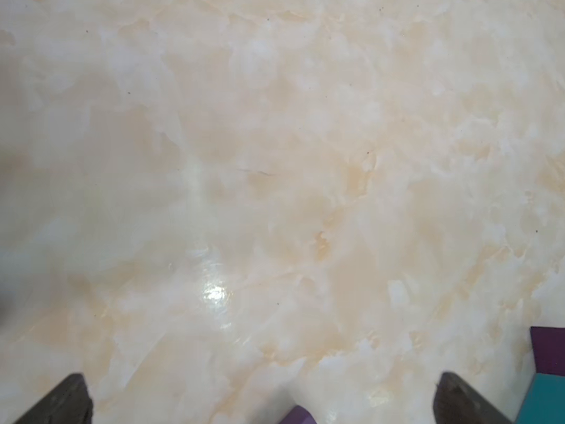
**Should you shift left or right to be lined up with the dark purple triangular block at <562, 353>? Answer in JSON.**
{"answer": "right"}

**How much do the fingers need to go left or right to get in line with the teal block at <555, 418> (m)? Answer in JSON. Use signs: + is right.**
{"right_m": 0.164}

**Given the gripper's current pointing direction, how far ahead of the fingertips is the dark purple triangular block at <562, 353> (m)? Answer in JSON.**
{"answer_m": 0.090}

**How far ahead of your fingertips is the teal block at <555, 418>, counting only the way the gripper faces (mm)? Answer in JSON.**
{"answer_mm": 62}

